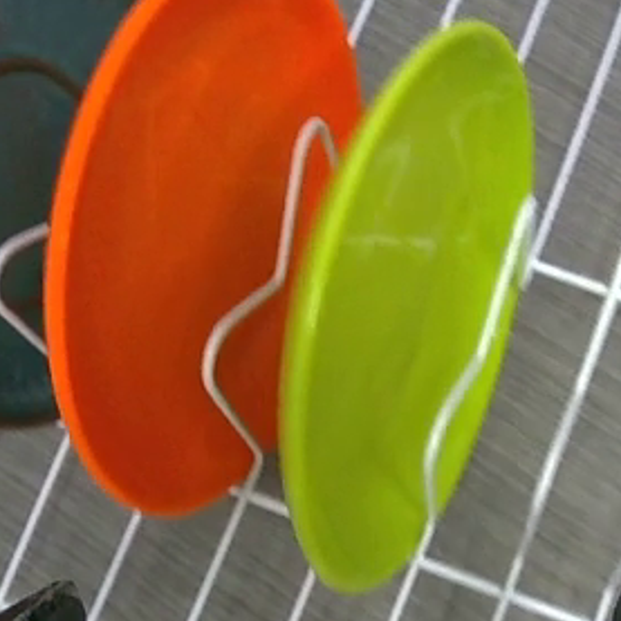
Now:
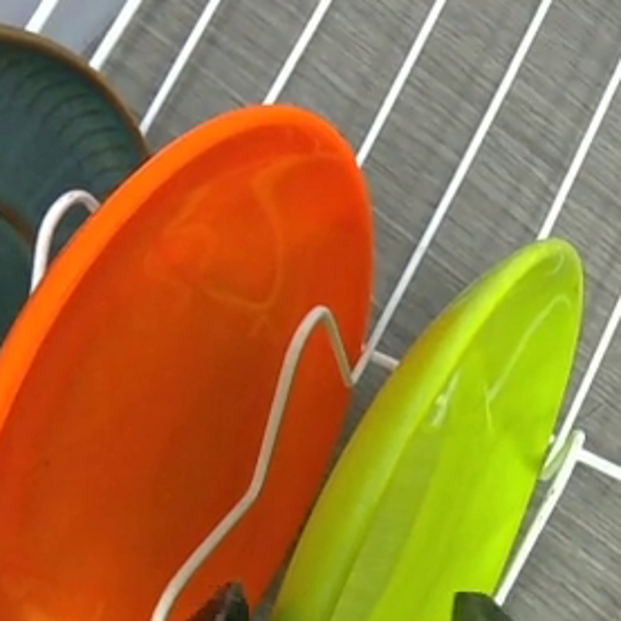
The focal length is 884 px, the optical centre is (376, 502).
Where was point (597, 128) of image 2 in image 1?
[547, 21]
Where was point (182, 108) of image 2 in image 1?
hidden
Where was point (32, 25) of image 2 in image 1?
out of view
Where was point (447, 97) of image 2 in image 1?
[417, 7]
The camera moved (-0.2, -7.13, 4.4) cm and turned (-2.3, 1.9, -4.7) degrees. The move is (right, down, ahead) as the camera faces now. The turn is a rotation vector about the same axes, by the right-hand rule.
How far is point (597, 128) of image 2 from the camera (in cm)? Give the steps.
In image 1: (547, 21)
Lens distortion: small
Corrected for the turn = (547, 21) rotated by (2.3, -1.9, 4.7) degrees = (561, -8)
Disparity in y = -8 − 128 = -136 px
Pixels from centre = -8 − 502 = -510 px
Depth = (focal length × move down − pixels from centre × move ahead) / disparity = (884 × (-7.13) − (-510) × 4.4) / (-136) = (-6302.92 − (-2244)) / (-136) = -4058.92 / (-136) = 29.8 cm
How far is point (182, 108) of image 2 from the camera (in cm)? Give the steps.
In image 1: hidden, so can't triangulate
Depth by eye ≈ 28.0 cm
